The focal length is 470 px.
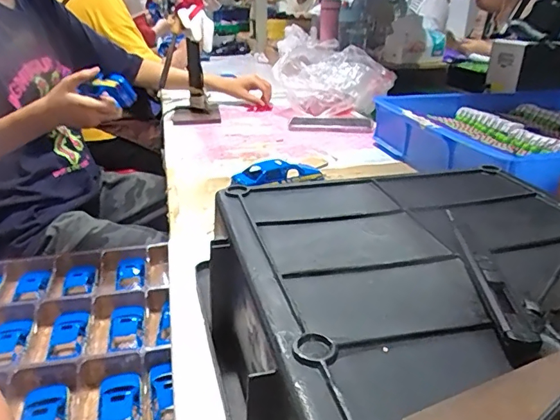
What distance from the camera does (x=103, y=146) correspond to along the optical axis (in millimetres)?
1505

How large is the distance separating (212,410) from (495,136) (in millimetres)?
651

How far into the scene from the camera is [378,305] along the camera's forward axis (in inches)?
9.96

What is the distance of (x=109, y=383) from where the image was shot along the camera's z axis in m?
0.597

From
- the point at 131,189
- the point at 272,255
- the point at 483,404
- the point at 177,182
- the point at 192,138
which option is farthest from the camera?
the point at 131,189

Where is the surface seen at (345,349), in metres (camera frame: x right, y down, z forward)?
(0.030, 0.064, 0.215)

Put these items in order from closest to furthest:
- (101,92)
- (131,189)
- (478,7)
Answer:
(101,92) < (131,189) < (478,7)

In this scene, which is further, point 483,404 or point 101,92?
point 101,92

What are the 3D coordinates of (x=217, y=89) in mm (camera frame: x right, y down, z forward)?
(-156, -300, 1162)

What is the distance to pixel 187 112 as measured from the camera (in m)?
1.050

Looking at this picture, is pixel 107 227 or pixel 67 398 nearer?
pixel 67 398

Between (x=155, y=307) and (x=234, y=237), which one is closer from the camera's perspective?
(x=234, y=237)

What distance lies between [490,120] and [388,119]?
6.78 inches

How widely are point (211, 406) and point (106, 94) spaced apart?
593 millimetres

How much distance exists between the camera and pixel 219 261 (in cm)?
32.7

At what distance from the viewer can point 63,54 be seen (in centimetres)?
110.0

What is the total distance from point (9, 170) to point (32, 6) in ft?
1.312

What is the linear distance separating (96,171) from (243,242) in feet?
3.269

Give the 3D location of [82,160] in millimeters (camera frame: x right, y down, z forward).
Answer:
(-460, -114, 1087)

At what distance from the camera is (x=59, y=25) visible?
1.111 meters

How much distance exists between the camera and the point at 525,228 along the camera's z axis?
1.121 feet

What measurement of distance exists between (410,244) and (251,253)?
0.109 m

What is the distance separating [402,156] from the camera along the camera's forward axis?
0.770 metres
